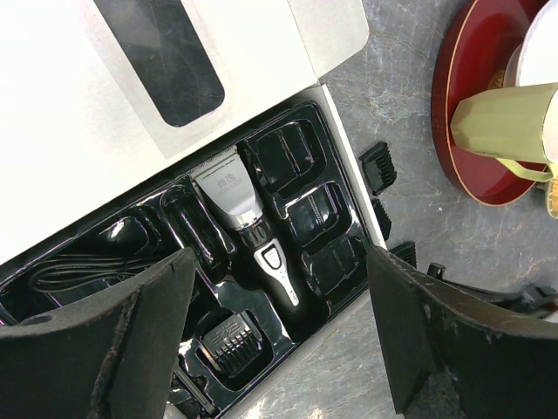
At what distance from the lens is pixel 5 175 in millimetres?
176

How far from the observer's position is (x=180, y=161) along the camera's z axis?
0.769 ft

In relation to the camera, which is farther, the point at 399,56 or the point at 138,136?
the point at 399,56

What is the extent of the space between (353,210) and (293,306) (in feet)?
0.338

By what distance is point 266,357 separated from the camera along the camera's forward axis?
0.300 meters

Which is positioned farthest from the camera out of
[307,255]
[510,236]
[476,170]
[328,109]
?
[510,236]

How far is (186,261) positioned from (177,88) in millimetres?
124

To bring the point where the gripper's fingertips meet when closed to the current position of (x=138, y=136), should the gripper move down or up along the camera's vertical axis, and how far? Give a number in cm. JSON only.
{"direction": "up", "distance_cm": 6.3}

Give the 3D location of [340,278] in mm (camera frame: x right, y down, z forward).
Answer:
(54, 64, 324)

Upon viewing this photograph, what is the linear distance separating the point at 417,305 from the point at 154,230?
213 millimetres

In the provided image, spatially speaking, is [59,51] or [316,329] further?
[316,329]

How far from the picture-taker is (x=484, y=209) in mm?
516

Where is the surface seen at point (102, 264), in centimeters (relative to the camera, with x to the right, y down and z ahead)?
(-12.7, 3.7, 23.8)

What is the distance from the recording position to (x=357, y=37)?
21.4 cm

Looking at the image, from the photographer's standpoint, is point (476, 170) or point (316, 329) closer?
point (316, 329)

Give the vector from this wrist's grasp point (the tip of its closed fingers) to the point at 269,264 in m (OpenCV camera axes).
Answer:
(-0.010, 0.025, 0.134)

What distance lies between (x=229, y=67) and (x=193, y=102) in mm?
34

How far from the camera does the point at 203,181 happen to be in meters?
0.254

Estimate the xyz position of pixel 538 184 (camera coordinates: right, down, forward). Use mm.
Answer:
(430, -44, 571)

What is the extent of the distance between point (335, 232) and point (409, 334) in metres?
0.213

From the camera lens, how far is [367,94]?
1.180 ft

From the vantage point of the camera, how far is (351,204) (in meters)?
0.306

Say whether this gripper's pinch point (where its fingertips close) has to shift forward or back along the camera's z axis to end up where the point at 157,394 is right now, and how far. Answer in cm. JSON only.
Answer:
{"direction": "back", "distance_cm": 4.5}

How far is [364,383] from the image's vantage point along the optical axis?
0.457 meters

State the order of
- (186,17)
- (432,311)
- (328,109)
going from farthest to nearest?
(328,109) > (186,17) > (432,311)

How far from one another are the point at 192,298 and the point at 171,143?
0.387 ft

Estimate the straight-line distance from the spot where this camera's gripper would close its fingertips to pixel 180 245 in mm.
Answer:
119
